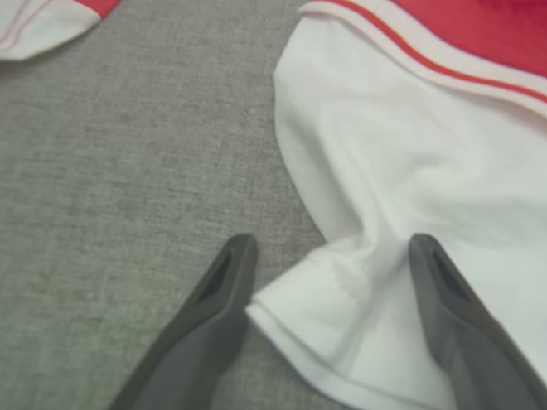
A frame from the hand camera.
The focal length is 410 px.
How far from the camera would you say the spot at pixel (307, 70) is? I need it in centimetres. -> 13.1 centimetres.
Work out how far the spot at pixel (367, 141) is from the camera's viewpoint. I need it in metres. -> 0.111 metres.
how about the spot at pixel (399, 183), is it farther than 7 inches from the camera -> No.
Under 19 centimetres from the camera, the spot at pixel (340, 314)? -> Yes.
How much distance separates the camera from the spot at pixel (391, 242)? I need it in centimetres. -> 9.7 centimetres.
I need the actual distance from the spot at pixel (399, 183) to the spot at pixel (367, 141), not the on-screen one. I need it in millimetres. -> 15 millimetres.
